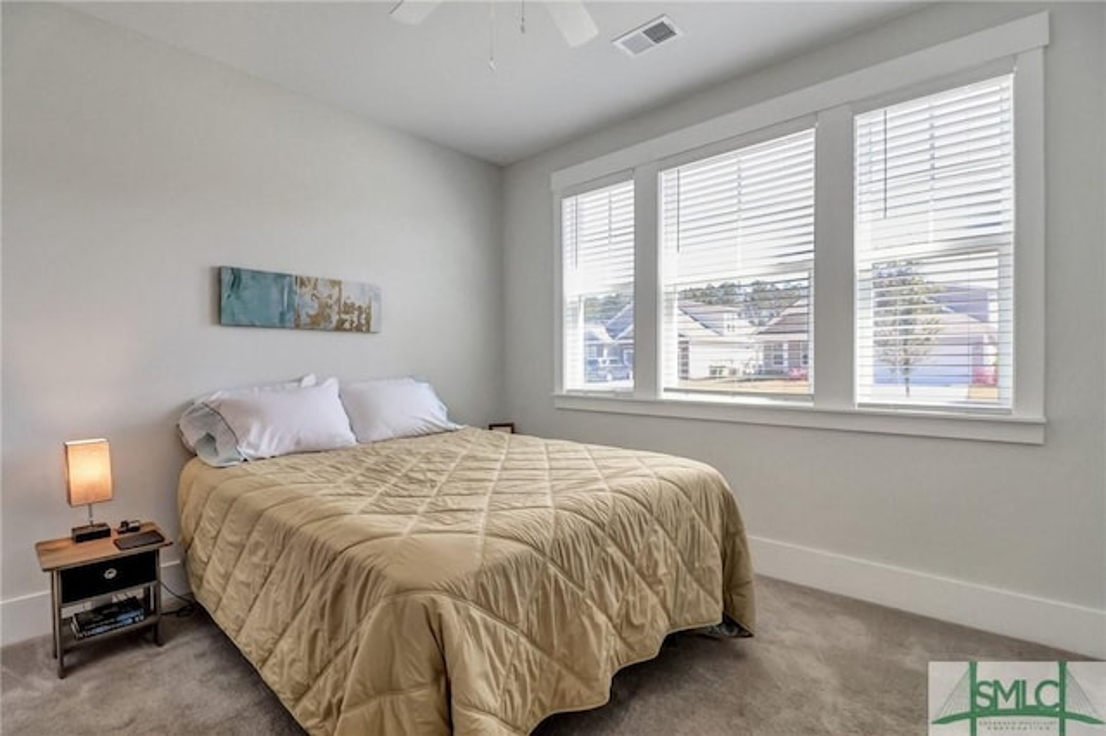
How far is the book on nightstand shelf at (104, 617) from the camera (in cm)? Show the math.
Endpoints: (71, 628), (145, 606)
Physical span ≈ 31.5 cm
Span in the image = √((145 - 71)² + (628 - 606)²) = 77 px
Focal length ≈ 520 px
Distance = focal length · physical span / span in the image = 520 · 31.5 / 77 = 212.7 cm
